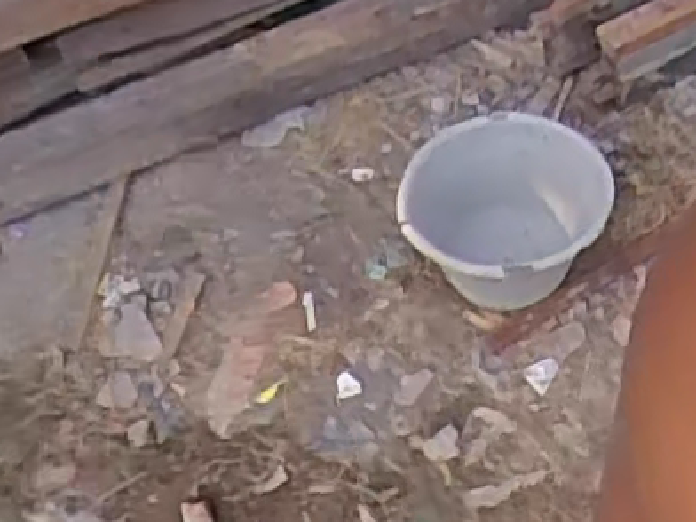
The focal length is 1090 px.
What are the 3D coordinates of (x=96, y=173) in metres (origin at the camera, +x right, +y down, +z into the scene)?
(-0.405, -0.141, 1.799)

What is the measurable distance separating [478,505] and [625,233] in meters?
0.53

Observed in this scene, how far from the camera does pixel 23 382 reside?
5.545 feet

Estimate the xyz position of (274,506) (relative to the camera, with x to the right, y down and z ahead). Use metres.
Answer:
(-0.106, 0.355, 1.561)

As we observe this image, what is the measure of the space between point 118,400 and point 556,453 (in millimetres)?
659

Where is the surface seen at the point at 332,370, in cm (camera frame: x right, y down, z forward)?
(-2.3, 16.8, 166.7)

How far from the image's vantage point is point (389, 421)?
1.61 meters

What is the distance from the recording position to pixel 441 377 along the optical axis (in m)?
1.63

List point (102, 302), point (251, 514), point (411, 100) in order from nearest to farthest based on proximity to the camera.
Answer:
point (251, 514), point (102, 302), point (411, 100)

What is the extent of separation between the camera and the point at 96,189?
1809mm

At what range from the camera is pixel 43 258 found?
5.978 ft

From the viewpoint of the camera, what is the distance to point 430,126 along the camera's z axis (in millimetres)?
1907

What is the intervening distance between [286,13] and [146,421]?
28.35 inches

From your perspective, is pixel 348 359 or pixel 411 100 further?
pixel 411 100

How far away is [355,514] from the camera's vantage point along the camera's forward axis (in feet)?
5.08

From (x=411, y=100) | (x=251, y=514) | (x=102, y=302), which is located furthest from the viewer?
(x=411, y=100)

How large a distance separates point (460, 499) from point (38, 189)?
83.4 centimetres

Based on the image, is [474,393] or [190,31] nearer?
[474,393]

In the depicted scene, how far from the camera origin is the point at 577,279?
5.549ft

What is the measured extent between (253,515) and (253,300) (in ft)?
1.12

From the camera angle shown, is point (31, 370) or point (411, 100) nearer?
point (31, 370)

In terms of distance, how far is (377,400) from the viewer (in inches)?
64.10

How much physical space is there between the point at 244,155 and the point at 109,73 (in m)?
0.25
